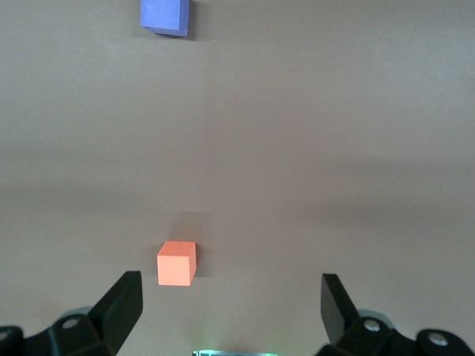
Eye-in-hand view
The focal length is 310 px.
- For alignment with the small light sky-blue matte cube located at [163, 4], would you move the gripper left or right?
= left
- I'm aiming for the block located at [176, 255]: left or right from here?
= left
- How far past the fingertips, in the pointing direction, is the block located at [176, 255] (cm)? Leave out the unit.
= 39.5
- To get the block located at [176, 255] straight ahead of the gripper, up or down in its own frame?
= down
